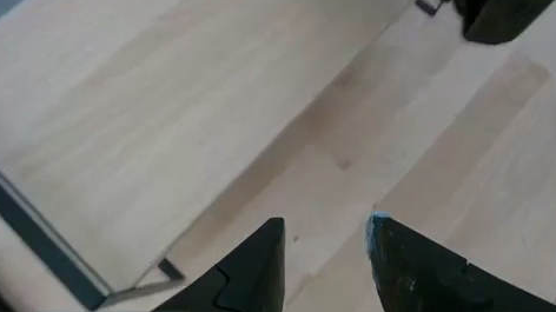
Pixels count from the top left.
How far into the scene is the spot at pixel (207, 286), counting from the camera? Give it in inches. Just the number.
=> 2.6
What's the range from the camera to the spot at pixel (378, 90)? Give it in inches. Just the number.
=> 16.4
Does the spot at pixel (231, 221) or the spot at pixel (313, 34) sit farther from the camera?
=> spot at pixel (231, 221)
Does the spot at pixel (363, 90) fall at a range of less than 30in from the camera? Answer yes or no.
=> yes
